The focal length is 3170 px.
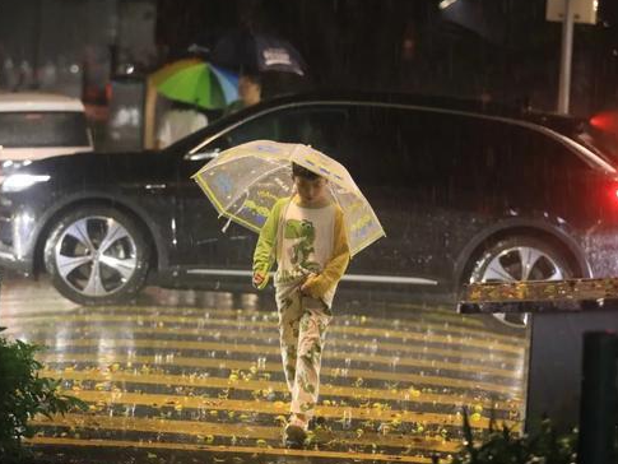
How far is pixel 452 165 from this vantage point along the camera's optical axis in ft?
90.6

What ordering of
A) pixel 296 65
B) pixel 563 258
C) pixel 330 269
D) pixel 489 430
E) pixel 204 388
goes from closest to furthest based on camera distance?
pixel 489 430
pixel 330 269
pixel 204 388
pixel 563 258
pixel 296 65

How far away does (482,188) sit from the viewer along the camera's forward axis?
89.8 feet

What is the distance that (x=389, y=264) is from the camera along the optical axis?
27127mm

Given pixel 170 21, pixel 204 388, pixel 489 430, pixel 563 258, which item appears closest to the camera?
pixel 489 430

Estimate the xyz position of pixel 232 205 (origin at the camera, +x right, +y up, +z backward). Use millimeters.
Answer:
(-467, 160, -19358)

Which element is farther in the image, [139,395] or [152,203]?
[152,203]

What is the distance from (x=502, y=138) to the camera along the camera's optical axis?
2762 cm

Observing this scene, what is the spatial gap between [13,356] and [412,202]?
43.6ft

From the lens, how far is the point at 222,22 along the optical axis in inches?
2109

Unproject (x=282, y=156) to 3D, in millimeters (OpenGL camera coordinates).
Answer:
(-148, 419, -17500)

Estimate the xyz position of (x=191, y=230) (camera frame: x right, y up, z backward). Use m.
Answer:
(-1.01, 0.02, -27.26)

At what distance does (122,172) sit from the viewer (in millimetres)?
27527

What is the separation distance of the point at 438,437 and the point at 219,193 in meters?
2.23

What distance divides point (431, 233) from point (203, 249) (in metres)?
1.96

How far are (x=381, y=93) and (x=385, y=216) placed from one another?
152 centimetres

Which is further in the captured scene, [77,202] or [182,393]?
[77,202]

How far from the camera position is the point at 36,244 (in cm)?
2743

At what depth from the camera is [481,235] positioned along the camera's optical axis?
27.1 metres

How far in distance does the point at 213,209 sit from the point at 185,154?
24.9 inches

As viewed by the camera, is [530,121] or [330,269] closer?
[330,269]

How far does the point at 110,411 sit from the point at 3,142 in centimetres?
1488

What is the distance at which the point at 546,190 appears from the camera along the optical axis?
27.1 m
